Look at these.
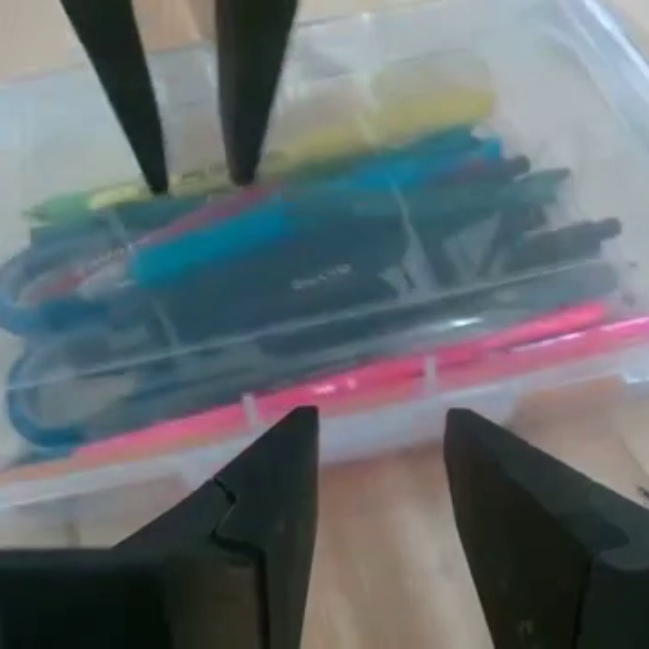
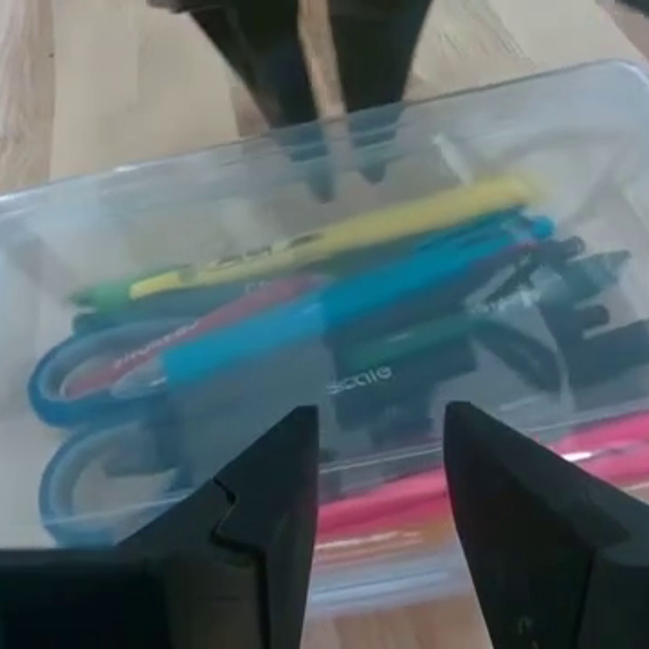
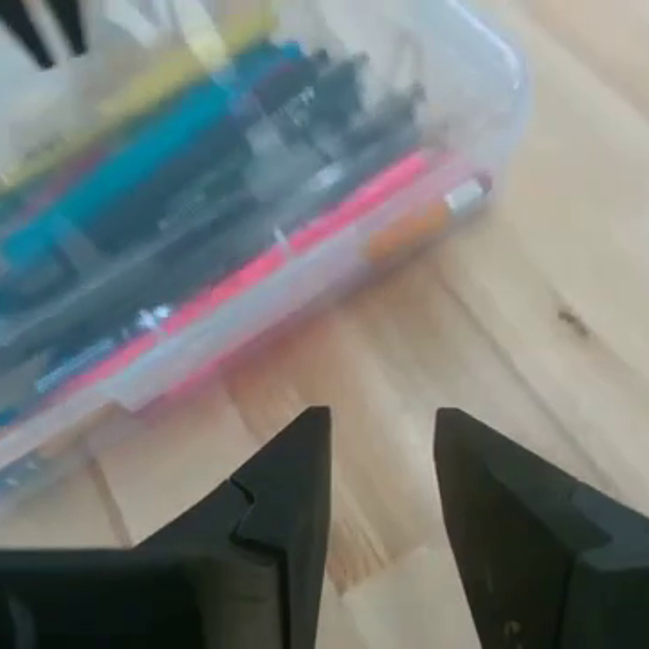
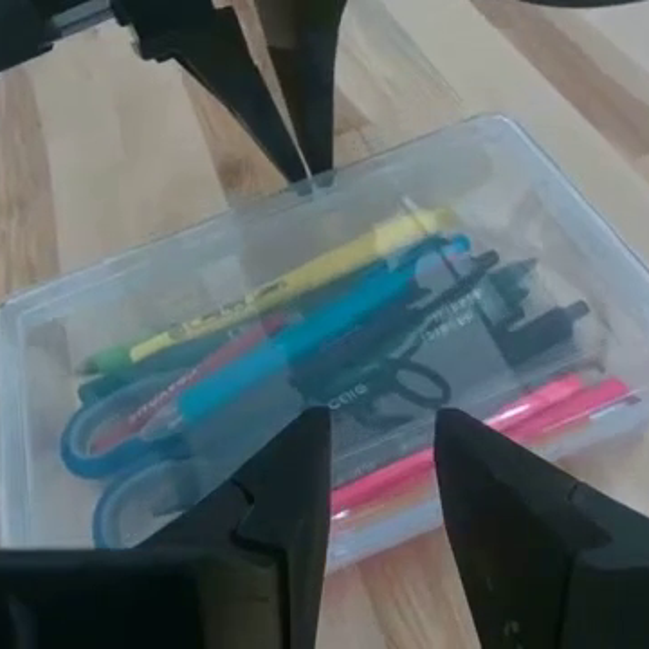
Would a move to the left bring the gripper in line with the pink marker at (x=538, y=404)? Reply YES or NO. NO.
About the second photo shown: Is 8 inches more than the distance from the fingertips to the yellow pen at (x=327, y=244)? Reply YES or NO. YES.
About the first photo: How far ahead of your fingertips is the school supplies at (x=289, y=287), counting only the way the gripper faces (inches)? 2.7 inches.
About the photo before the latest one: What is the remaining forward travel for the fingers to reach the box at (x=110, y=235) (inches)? 3.7 inches.
